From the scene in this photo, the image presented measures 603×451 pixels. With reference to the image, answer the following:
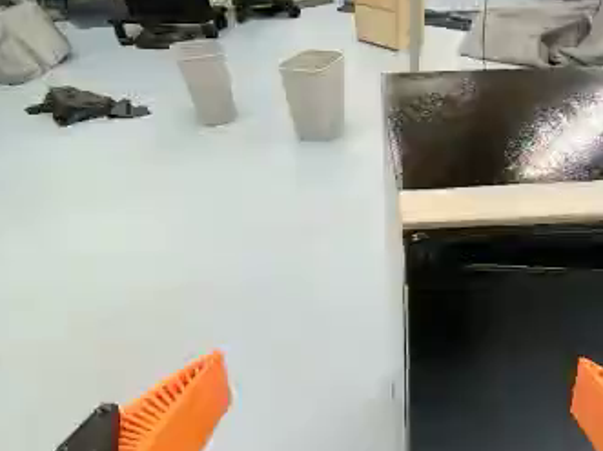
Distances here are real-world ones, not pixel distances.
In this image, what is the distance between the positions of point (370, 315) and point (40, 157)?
6.762 feet

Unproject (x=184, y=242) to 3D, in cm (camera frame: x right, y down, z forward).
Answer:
(-41.9, 7.2, 178.6)

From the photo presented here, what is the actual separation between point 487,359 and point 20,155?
280.0 cm

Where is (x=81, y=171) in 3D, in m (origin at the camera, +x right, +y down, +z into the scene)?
(-1.014, -0.241, 2.411)

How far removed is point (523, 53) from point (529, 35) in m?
0.376

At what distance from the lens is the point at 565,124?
0.448 m

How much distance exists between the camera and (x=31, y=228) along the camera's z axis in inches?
79.54

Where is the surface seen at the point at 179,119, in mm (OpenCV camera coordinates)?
(-677, -610, 2860)

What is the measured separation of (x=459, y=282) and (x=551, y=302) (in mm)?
84

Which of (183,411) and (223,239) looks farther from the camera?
(223,239)

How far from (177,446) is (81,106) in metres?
3.170

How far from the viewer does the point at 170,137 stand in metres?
2.644

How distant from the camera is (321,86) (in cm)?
221.7

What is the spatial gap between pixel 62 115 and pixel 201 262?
5.896ft

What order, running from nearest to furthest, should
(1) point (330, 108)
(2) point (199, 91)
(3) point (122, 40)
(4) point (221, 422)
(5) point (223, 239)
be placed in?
(4) point (221, 422) → (5) point (223, 239) → (1) point (330, 108) → (2) point (199, 91) → (3) point (122, 40)

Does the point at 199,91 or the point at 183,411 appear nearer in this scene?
the point at 183,411

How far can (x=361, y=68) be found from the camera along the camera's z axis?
11.188 ft

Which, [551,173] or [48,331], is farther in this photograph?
[48,331]

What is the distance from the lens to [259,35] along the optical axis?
4458 millimetres

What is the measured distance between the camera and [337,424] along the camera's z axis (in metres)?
1.033

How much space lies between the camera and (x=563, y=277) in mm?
305

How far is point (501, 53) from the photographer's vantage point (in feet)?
10.835

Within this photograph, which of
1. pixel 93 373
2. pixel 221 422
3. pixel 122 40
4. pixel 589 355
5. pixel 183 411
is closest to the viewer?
pixel 183 411
